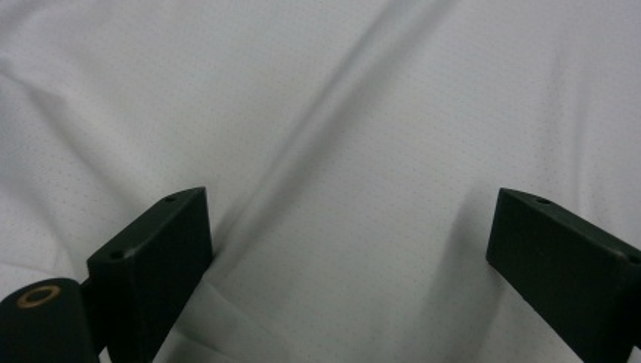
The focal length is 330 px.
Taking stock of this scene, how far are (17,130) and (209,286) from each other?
10.6 cm

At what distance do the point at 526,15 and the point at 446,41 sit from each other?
0.043 meters

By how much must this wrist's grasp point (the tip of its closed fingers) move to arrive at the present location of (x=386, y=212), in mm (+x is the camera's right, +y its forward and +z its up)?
(17, 21, -5)

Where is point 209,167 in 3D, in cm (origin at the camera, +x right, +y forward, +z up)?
(-4.7, 13.8, 0.6)

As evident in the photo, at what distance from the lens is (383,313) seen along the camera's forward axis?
0.127 meters

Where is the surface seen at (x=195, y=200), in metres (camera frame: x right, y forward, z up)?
(-0.034, 0.090, -0.005)

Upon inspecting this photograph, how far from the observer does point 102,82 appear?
0.143 meters

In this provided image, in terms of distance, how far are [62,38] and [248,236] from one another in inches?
4.86

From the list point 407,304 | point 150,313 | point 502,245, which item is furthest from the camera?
point 407,304

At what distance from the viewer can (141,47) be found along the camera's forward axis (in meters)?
0.146

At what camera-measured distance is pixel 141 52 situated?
146 mm

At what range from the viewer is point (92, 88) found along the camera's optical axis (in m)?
0.142

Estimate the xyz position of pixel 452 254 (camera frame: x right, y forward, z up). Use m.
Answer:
(0.053, 0.132, -0.029)

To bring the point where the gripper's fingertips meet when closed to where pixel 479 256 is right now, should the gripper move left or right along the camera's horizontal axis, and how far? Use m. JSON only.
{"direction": "right", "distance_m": 0.054}

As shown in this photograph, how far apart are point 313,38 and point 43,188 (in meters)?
0.128

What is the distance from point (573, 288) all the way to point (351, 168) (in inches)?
3.29

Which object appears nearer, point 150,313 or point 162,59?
point 150,313

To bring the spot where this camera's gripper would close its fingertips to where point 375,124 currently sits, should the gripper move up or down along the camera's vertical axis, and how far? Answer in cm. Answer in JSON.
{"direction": "up", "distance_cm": 3.2}

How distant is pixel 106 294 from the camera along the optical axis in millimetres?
63

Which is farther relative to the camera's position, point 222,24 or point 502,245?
point 222,24

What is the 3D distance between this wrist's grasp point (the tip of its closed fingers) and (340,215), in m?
0.021

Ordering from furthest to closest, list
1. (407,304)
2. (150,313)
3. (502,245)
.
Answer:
(407,304) > (502,245) > (150,313)

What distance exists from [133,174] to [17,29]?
3.38 inches

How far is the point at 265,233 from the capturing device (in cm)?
13.2

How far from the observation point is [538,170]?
14.2 cm

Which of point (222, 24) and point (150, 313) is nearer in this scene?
point (150, 313)

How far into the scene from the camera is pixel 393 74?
0.147m
